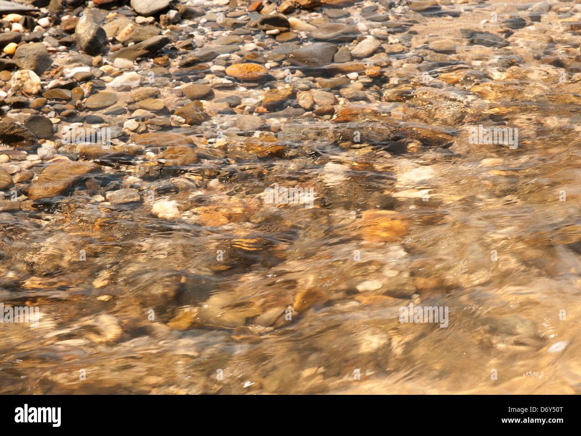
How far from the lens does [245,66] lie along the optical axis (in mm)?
6787

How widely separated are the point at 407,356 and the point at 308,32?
6487 millimetres

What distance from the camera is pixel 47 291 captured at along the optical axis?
11.1 feet

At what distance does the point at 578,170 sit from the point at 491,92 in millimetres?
2449

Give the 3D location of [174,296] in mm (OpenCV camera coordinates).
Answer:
(-801, 542, 3183)

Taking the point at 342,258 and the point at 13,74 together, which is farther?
the point at 13,74

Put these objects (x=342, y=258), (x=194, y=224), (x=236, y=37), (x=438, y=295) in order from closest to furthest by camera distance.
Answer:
(x=438, y=295)
(x=342, y=258)
(x=194, y=224)
(x=236, y=37)

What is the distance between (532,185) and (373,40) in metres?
4.31

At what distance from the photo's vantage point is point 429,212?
3.77 m

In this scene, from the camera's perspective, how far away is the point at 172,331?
2855 mm

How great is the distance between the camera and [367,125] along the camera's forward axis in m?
5.46

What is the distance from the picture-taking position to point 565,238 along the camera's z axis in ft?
9.45

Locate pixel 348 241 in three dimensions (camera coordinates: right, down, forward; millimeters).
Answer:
(446, 181, 3578)

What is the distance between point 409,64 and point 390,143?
2247 millimetres

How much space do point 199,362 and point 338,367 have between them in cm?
75

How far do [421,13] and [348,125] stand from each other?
3.91 m

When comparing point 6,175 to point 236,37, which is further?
point 236,37

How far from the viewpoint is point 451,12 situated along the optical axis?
810cm

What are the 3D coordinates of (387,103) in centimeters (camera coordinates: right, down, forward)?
(125, -147, 591)

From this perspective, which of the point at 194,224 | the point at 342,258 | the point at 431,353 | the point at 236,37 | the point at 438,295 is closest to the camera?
the point at 431,353

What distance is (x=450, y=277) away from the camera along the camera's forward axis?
9.48 ft

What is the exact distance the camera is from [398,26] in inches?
304

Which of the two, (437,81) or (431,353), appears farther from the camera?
(437,81)
